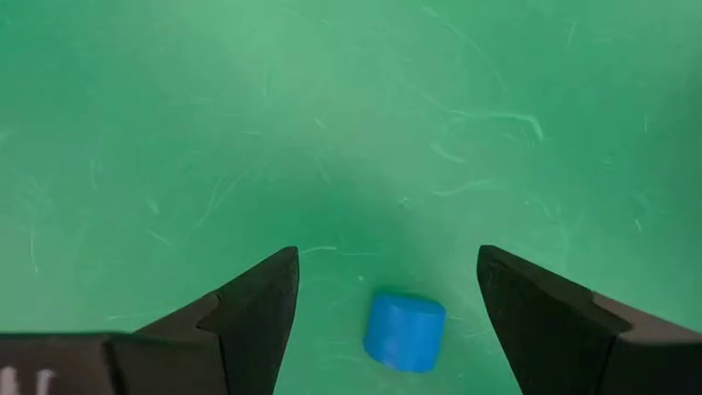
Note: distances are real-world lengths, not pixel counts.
The estimated distance from the spot at pixel column 394, row 29 to the spot at pixel column 490, row 94 is 6 centimeters.
Going straight from the spot at pixel column 502, row 116 to the spot at pixel column 378, row 86 covers 7 centimeters.
Along the camera's viewing axis, the spot at pixel column 394, row 29 is 18 centimeters out.
The Euclidean distance from the spot at pixel column 567, row 139 to the spot at pixel column 388, row 155 measures 10 centimeters.
The spot at pixel column 378, row 86 appears at a camera distance of 18 centimeters.
The z-distance from the camera to the spot at pixel column 388, row 155 is 18 centimeters.
